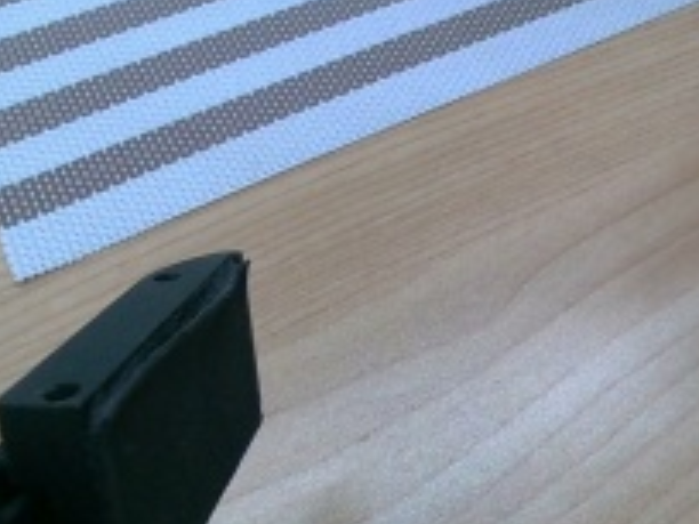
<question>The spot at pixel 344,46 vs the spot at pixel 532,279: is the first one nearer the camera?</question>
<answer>No.</answer>
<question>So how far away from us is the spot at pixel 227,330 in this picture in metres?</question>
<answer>0.096</answer>
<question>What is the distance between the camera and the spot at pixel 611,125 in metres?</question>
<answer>0.175</answer>
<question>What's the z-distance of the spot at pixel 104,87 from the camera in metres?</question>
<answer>0.196</answer>
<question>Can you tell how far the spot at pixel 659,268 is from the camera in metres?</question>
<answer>0.154</answer>
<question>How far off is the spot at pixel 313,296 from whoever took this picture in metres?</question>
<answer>0.160</answer>
